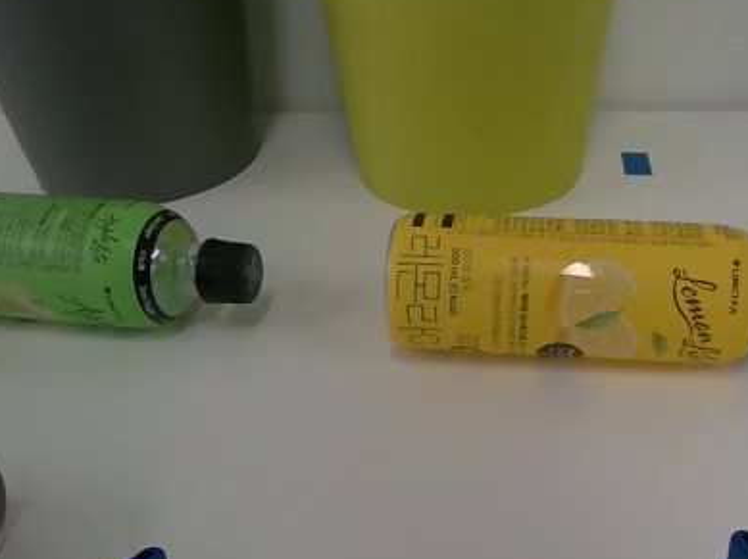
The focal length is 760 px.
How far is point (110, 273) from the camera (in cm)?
35.0
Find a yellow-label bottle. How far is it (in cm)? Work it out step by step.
Location: (577, 289)
Opposite edges: (618, 358), (625, 222)
Apparent size = √((625 - 618)² + (358 - 222)²) = 136 px
True size ≈ 6.1 cm
Depth = focal length × true size / apparent size = 760 × 6.1 / 136 = 34.1 cm
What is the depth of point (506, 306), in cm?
32.8
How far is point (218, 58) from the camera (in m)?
0.484
